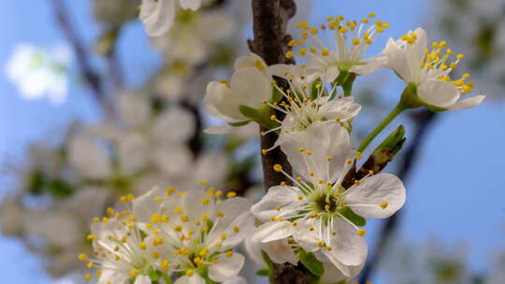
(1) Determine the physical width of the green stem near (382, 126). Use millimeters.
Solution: About 1 mm.
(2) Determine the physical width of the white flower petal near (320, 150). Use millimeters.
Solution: About 10 mm.
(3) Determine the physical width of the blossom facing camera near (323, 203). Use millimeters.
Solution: About 22 mm.
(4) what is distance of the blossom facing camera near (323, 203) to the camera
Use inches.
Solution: About 6.1 in.
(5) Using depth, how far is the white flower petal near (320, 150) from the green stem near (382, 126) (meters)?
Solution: About 0.012 m.
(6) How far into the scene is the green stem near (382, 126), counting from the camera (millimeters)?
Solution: About 152 mm.
